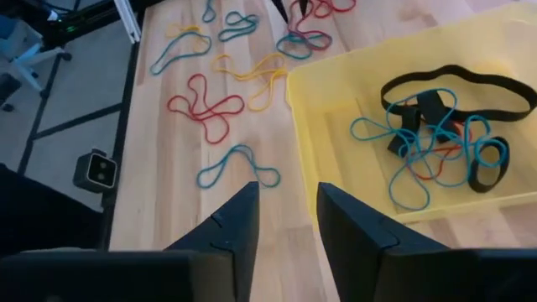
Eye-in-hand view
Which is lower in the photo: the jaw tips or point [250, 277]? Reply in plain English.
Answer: Point [250, 277] is lower in the photo.
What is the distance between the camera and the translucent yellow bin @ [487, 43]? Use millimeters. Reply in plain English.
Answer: About 299 mm.
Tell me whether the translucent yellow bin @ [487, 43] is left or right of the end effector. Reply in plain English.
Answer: From what I can see, right.
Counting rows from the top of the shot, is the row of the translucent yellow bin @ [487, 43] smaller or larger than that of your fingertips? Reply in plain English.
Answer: The row number is smaller for the translucent yellow bin @ [487, 43].
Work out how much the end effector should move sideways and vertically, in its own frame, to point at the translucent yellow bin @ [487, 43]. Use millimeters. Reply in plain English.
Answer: Move the gripper 234 mm to the right and 61 mm up.
